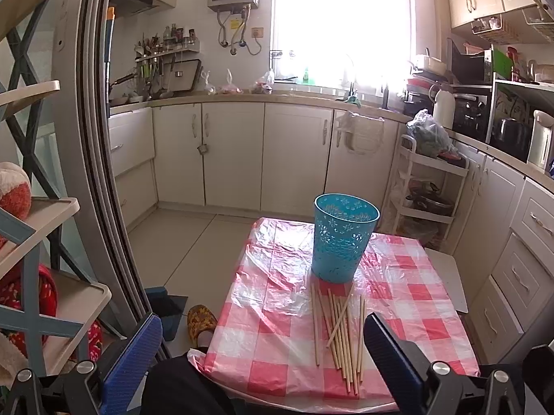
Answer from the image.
(1) Interpolating halfway from the yellow patterned slipper toward the blue perforated cup, is the new point to the right or left of where you started?
Solution: Right.
(2) Suppose the robot spins its wrist half a turn around the camera's viewing axis. Would the yellow patterned slipper then appear left or right of the blue perforated cup?
Solution: Right.
(3) Relative to the blue perforated cup, does the yellow patterned slipper belong to the background or the foreground of the shot?
Solution: The background.
(4) If a depth cutoff kept only the closer of the yellow patterned slipper and the blue perforated cup, would the yellow patterned slipper be cut out?
Solution: Yes.
(5) If the photo were rotated 90 degrees clockwise, which would be further left: the yellow patterned slipper or the blue perforated cup?
Solution: The yellow patterned slipper.
